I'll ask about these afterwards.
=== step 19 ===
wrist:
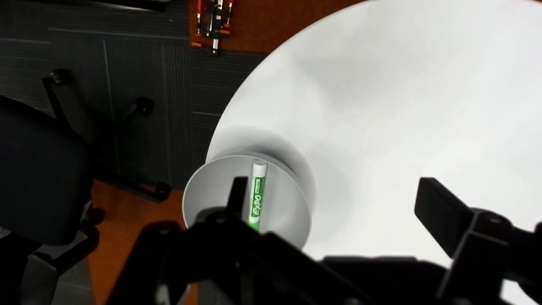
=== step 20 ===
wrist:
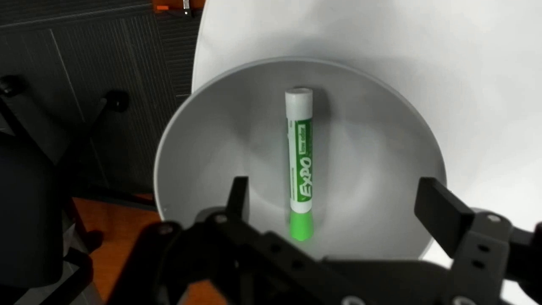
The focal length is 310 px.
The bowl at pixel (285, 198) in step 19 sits 45 cm from the camera.
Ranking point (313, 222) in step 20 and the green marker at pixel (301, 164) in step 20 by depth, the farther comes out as point (313, 222) in step 20.
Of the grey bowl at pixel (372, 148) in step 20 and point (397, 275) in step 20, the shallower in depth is point (397, 275) in step 20.
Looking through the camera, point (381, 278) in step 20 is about 9 cm away.
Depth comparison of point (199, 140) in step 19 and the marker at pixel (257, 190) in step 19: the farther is point (199, 140) in step 19.
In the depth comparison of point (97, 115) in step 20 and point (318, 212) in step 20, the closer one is point (318, 212) in step 20.
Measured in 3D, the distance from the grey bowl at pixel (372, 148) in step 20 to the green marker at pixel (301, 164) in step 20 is 6 cm.
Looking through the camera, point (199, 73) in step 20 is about 21 cm away.
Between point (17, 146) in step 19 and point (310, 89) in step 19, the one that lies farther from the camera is point (17, 146) in step 19.
